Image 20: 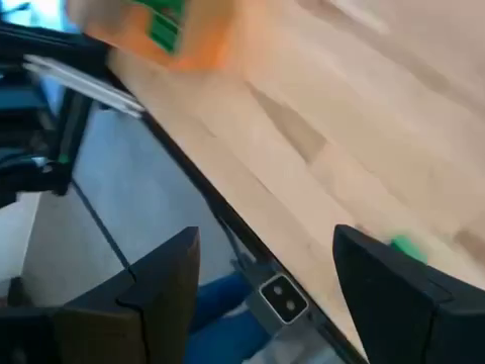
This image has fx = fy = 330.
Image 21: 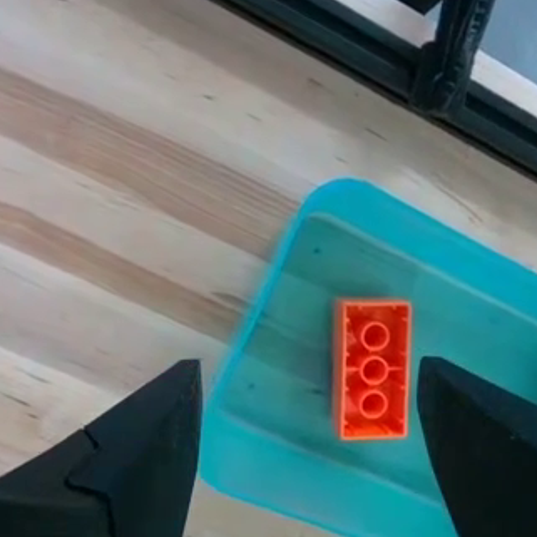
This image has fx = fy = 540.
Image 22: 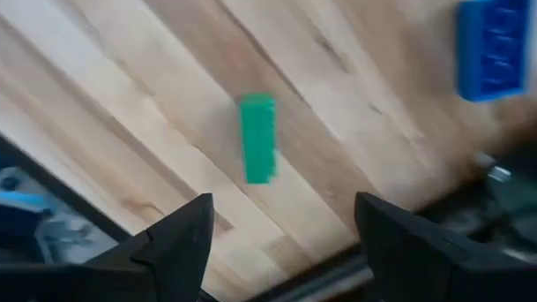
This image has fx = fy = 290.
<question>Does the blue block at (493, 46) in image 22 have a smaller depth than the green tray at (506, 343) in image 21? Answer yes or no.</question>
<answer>Yes</answer>
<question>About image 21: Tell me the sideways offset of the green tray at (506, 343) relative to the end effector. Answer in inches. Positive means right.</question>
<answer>+4.6</answer>
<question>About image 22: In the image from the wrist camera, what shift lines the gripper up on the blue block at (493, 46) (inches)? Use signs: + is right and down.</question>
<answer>+5.4, -2.2</answer>
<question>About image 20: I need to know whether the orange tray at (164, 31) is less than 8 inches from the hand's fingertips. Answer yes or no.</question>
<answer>No</answer>
